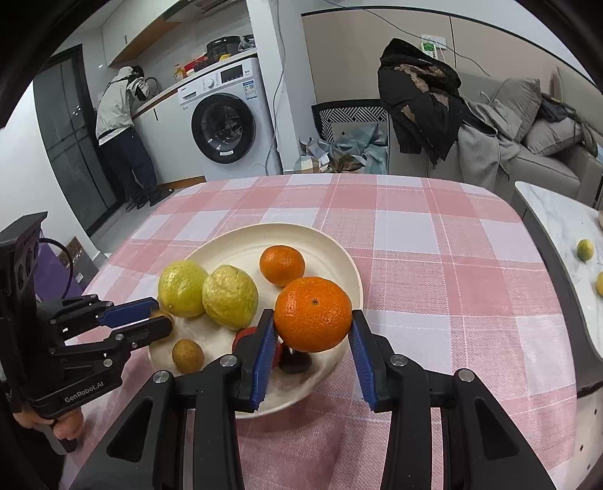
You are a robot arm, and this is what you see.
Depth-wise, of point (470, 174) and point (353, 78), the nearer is point (470, 174).
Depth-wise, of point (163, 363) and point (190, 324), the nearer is point (163, 363).
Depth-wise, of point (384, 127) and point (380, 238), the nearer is point (380, 238).
